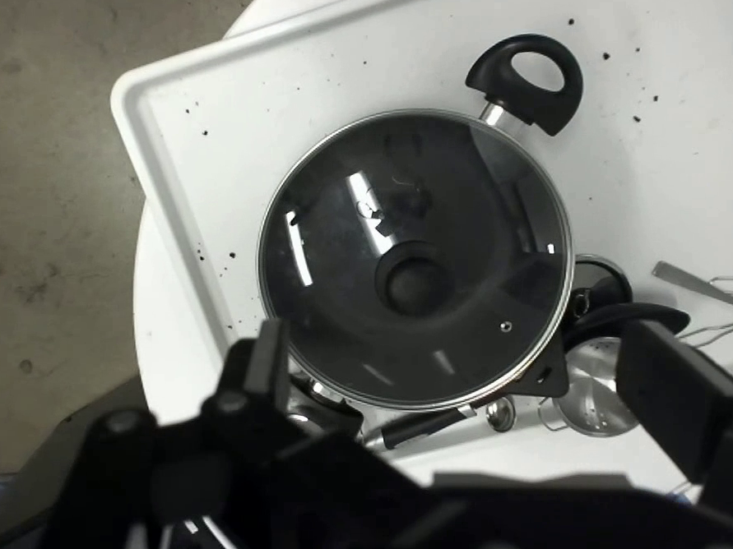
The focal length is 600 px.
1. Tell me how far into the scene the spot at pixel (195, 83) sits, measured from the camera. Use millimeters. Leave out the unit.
551
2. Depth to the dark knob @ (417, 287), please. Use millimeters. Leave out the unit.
483
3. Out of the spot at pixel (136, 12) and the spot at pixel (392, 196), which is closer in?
spot at pixel (392, 196)
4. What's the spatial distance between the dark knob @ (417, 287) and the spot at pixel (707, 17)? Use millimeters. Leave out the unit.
344
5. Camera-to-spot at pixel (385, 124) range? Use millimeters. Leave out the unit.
468
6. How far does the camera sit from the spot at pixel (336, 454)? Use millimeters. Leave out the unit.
94
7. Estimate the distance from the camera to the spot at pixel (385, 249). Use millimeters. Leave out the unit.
495
